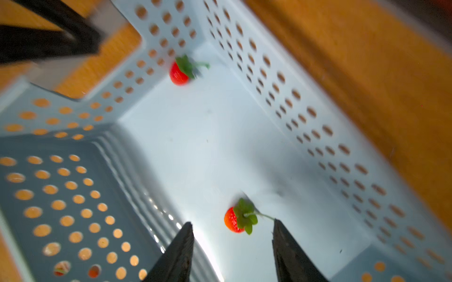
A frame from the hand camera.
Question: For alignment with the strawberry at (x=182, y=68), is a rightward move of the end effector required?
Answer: no

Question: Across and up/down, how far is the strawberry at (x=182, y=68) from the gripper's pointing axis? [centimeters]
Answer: left 5.2 centimeters, up 7.6 centimeters

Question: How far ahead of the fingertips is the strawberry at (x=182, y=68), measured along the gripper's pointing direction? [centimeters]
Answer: approximately 13.5 centimeters

